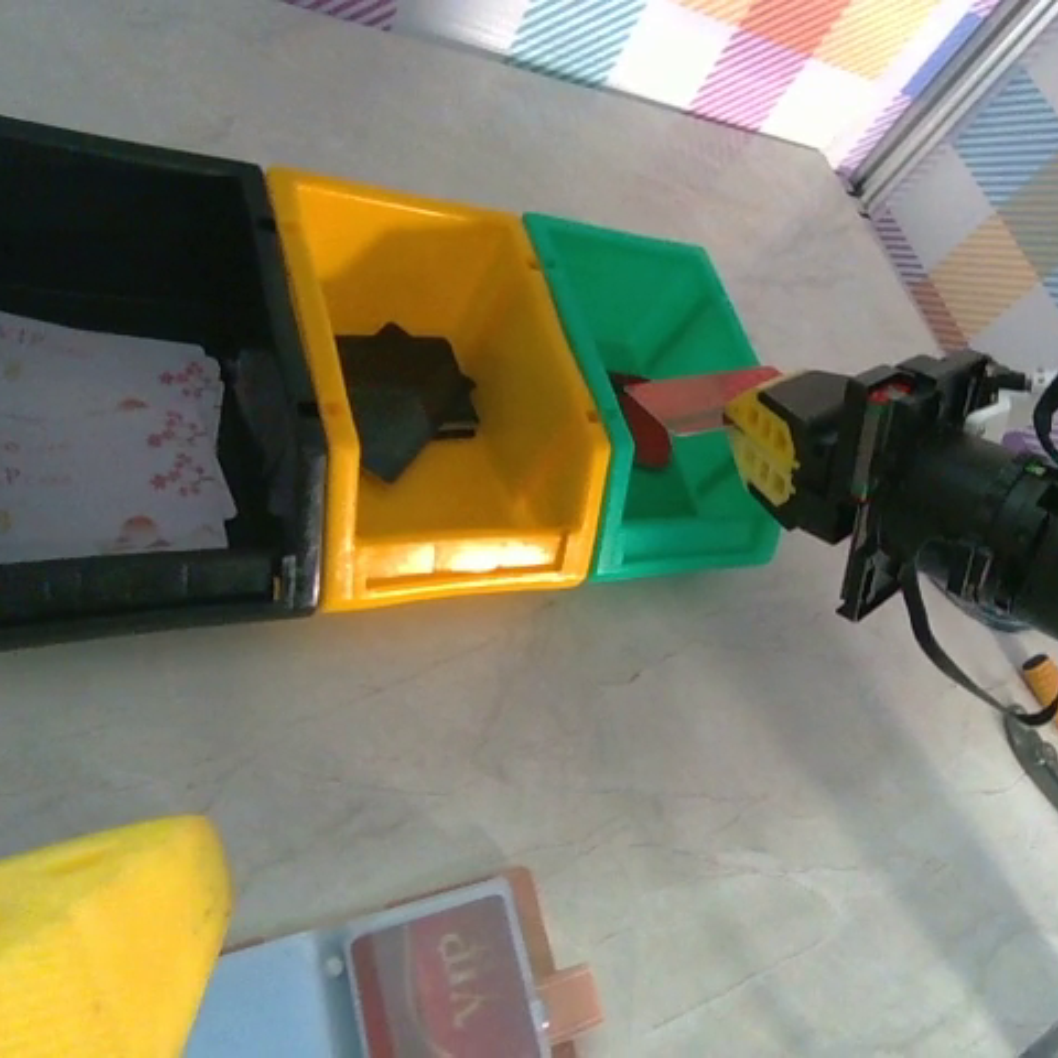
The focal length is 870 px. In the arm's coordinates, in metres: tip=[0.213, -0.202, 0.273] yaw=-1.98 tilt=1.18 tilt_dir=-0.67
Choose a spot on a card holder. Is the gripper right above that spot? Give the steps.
Card holder: at (278, 1019)
Going straight down, the gripper lands: below the image
Error right in the image ~ 0.012 m
Error up in the image ~ 0.014 m
Image right, in the arm's axes = (cos(yaw), sin(yaw)) = (cos(-1.98), sin(-1.98)) = (-0.398, -0.917)
Image up, in the arm's axes = (-sin(yaw), cos(yaw)) = (0.917, -0.398)
Move = error right * image right + error up * image up = 0.012 * (-0.398, -0.917) + 0.014 * (0.917, -0.398) = (0.008, -0.017) m
Target = tip + move = (0.213, -0.202) + (0.008, -0.017) = (0.221, -0.219) m
Length of the move = sqrt(0.008**2 + (-0.017)**2) = 0.019 m
Lined up (within 0.02 m)? 0.019 < 0.02, so yes
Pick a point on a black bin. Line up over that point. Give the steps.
Black bin: at (113, 591)
Going straight down, the gripper lands: below the image
Error right in the image ~ -0.074 m
Error up in the image ~ 0.125 m
Image right, in the arm's axes = (cos(yaw), sin(yaw)) = (cos(-1.98), sin(-1.98)) = (-0.398, -0.917)
Image up, in the arm's axes = (-sin(yaw), cos(yaw)) = (0.917, -0.398)
Move = error right * image right + error up * image up = -0.074 * (-0.398, -0.917) + 0.125 * (0.917, -0.398) = (0.144, 0.018) m
Target = tip + move = (0.213, -0.202) + (0.144, 0.018) = (0.357, -0.184) m
Length of the move = sqrt(0.144**2 + 0.018**2) = 0.145 m
Lined up already (within 0.02 m)? 0.145 >= 0.02, so no
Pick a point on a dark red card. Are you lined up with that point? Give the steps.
Dark red card: at (448, 986)
Going straight down, the gripper lands: below the image
Error right in the image ~ 0.066 m
Error up in the image ~ 0.027 m
Image right, in the arm's axes = (cos(yaw), sin(yaw)) = (cos(-1.98), sin(-1.98)) = (-0.398, -0.917)
Image up, in the arm's axes = (-sin(yaw), cos(yaw)) = (0.917, -0.398)
Move = error right * image right + error up * image up = 0.066 * (-0.398, -0.917) + 0.027 * (0.917, -0.398) = (-0.002, -0.071) m
Target = tip + move = (0.213, -0.202) + (-0.002, -0.071) = (0.211, -0.273) m
Length of the move = sqrt((-0.002)**2 + (-0.071)**2) = 0.071 m
Lined up (within 0.02 m)? 0.071 >= 0.02, so no
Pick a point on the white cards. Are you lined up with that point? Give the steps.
White cards: at (91, 430)
Going straight down, the gripper lands: below the image
Error right in the image ~ -0.106 m
Error up in the image ~ 0.204 m
Image right, in the arm's axes = (cos(yaw), sin(yaw)) = (cos(-1.98), sin(-1.98)) = (-0.398, -0.917)
Image up, in the arm's axes = (-sin(yaw), cos(yaw)) = (0.917, -0.398)
Move = error right * image right + error up * image up = -0.106 * (-0.398, -0.917) + 0.204 * (0.917, -0.398) = (0.229, 0.016) m
Target = tip + move = (0.213, -0.202) + (0.229, 0.016) = (0.442, -0.186) m
Length of the move = sqrt(0.229**2 + 0.016**2) = 0.230 m
Lined up (within 0.02 m)? 0.230 >= 0.02, so no
